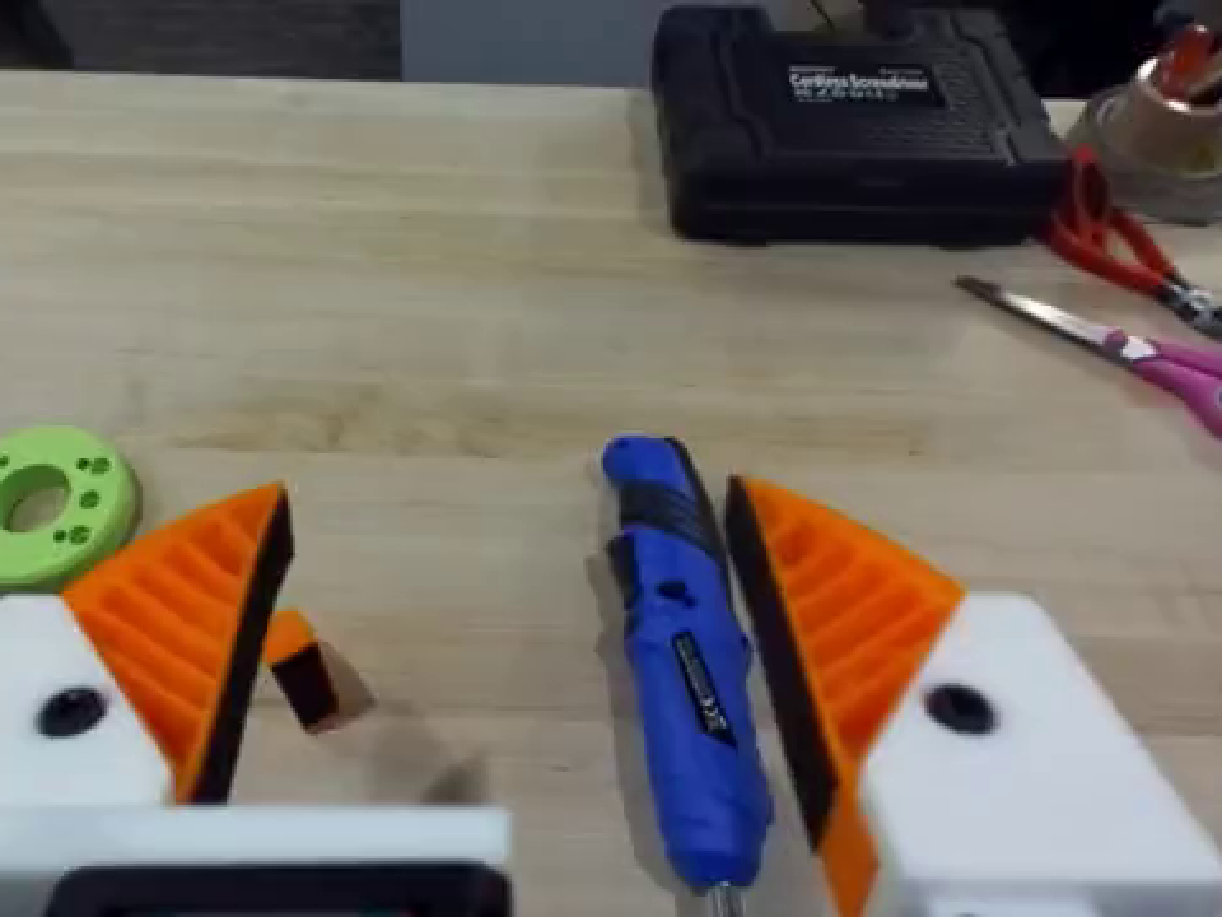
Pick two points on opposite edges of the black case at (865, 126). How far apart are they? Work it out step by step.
Actual size ≈ 22.8 cm
Edges: (659, 123), (1048, 130)
Size in pixels = sqrt((1048 - 659)^2 + (130 - 123)^2) = 389 px
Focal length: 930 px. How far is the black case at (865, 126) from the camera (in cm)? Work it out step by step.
Distance = focal length * actual size / size in pixels = 930 * 22.8 / 389 = 54.5 cm
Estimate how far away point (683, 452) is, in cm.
45.7
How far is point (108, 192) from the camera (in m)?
0.594
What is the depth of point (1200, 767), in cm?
41.0
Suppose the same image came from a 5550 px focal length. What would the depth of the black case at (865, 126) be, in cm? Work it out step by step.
Distance = focal length * actual size / size in pixels = 5550 * 22.8 / 389 = 325.3 cm
